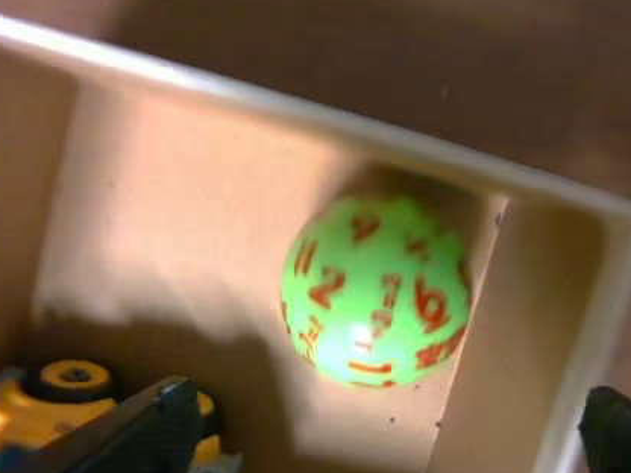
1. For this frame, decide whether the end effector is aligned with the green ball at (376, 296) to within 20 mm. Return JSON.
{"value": true}
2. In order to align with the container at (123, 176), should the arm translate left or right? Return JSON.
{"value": "left"}
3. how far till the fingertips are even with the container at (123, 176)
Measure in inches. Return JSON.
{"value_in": 4.8}
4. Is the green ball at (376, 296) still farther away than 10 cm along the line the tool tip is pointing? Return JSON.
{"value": false}
